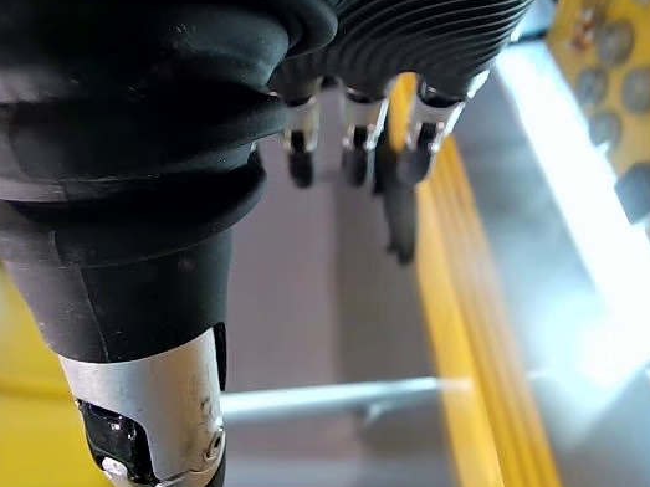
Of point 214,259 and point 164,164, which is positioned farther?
point 214,259

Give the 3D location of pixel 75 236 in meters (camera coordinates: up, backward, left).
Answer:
(0.001, -0.055, 0.038)

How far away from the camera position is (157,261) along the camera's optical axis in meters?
0.065

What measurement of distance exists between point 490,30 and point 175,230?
0.099 m

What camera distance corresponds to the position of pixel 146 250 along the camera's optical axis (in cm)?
5.9

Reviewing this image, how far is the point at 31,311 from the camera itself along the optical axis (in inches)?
2.67

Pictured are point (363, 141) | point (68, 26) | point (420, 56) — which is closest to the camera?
point (68, 26)

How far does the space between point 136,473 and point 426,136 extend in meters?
0.164

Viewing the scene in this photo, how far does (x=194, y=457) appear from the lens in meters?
0.092

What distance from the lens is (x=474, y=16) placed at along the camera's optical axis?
0.098 meters

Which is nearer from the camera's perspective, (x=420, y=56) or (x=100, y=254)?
(x=100, y=254)

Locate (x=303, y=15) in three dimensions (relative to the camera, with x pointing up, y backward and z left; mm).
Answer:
(40, -65, 4)

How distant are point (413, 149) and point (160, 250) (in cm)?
15.3

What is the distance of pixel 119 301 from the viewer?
6.6cm

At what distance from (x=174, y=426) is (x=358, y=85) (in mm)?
126

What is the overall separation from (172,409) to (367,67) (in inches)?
4.39

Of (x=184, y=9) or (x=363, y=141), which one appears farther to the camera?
(x=363, y=141)

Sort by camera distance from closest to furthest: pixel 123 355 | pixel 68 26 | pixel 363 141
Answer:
1. pixel 68 26
2. pixel 123 355
3. pixel 363 141

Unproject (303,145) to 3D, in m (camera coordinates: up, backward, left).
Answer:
(0.048, -0.183, 0.011)

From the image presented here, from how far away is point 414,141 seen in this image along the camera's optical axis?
0.595 ft

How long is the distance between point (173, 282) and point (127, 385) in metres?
0.026

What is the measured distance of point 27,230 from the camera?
0.055 metres

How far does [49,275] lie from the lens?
2.42 inches
